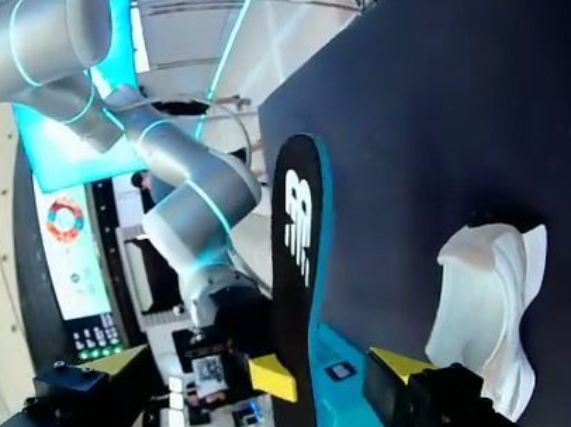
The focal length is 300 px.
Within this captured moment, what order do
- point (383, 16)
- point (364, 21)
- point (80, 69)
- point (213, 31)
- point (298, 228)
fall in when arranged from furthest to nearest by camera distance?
point (213, 31), point (364, 21), point (383, 16), point (80, 69), point (298, 228)

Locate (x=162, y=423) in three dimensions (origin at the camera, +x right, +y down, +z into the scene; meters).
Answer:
(-2.850, 4.958, 5.313)

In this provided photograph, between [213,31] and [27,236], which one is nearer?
[213,31]

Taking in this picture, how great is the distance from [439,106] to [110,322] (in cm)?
817.2

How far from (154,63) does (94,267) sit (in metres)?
5.041

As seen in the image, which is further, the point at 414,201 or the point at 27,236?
the point at 27,236

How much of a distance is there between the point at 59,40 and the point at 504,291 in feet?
1.521

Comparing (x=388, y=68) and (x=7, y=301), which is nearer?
(x=388, y=68)

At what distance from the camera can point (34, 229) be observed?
5304 mm

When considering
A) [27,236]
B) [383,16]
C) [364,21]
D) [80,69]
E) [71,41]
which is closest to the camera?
[71,41]

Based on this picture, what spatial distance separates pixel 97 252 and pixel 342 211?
23.835 feet

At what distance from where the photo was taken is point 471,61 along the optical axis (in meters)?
0.255

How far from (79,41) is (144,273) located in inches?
294.50

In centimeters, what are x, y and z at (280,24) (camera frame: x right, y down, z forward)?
(-0.8, -175.4, 235.4)

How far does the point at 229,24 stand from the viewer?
3.408 metres

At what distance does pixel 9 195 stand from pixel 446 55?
7.271 metres

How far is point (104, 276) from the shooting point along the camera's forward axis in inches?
246.09

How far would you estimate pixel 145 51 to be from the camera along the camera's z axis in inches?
136.78

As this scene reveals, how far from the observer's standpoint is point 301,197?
15.7 cm

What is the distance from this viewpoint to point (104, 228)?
6203mm

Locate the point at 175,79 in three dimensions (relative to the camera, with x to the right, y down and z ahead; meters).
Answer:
(-1.832, -2.352, 4.502)

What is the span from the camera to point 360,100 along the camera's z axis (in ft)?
1.548

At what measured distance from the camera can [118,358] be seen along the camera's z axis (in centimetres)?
7.7
